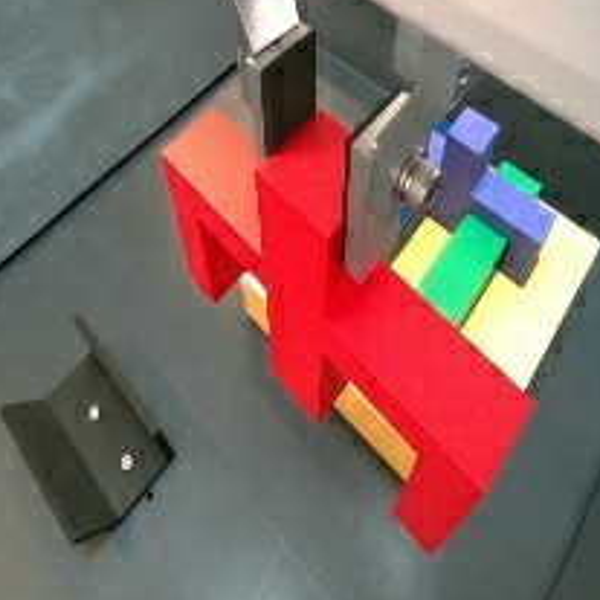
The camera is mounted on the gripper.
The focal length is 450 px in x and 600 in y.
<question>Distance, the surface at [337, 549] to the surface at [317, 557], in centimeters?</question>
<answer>1.7 centimeters</answer>
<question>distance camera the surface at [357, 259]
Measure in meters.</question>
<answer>0.138 meters</answer>
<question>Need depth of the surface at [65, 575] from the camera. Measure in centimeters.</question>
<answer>35.3 centimeters</answer>
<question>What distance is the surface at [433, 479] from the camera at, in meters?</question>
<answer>0.157 meters</answer>
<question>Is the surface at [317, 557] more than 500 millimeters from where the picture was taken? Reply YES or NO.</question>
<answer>NO</answer>
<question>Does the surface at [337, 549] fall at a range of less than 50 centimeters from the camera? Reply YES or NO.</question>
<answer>YES</answer>
